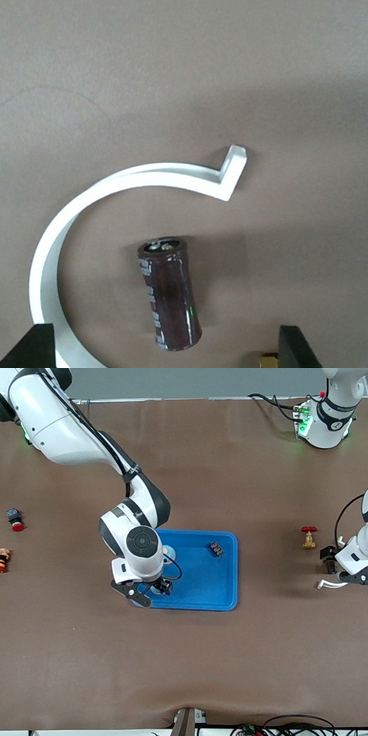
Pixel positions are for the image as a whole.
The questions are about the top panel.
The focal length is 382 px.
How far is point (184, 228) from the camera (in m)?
0.233
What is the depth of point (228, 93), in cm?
21.2
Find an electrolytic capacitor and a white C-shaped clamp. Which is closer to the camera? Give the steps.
Electrolytic capacitor: pixel (169, 295), depth ≈ 21.5 cm
White C-shaped clamp: pixel (55, 268), depth ≈ 24.0 cm
Comparison: 21.5 < 24.0
Answer: electrolytic capacitor
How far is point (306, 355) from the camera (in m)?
0.125
